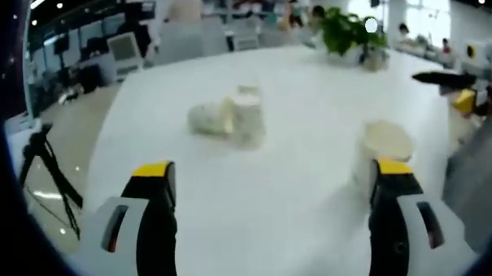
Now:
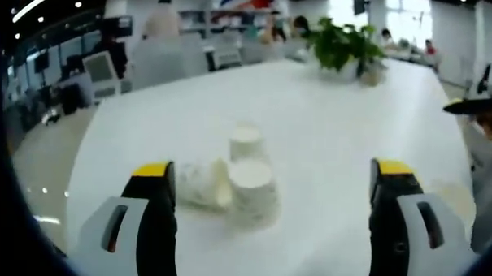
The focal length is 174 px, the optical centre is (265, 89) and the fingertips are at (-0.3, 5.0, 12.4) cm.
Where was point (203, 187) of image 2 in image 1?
[213, 115]
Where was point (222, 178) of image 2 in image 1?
[228, 113]
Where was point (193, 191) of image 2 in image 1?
[205, 117]
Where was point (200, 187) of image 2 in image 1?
[211, 114]
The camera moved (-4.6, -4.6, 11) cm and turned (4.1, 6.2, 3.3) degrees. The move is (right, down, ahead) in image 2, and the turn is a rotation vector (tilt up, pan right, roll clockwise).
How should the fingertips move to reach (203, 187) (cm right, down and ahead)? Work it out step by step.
Same point in image 1: (213, 115)
Lens distortion: too large to triangulate
Depth by eye ≈ 18.3 cm
Right of the camera ≈ -7.8 cm
Down from the camera ≈ 12.5 cm
From the fingertips = (right, down, depth) - fingertips = (-7.8, 12.5, 18.3) - (-0.3, 5.0, 12.4) = (-7.5, 7.5, 5.9) cm
Between the fingers? no
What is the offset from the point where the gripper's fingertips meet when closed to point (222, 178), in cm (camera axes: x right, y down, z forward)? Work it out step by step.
Same point in image 1: (228, 113)
Lens distortion: too large to triangulate
Depth by eye ≈ 21.6 cm
Right of the camera ≈ -6.1 cm
Down from the camera ≈ 12.6 cm
From the fingertips = (right, down, depth) - fingertips = (-6.1, 12.6, 21.6) - (-0.3, 5.0, 12.4) = (-5.8, 7.6, 9.2) cm
Between the fingers? no
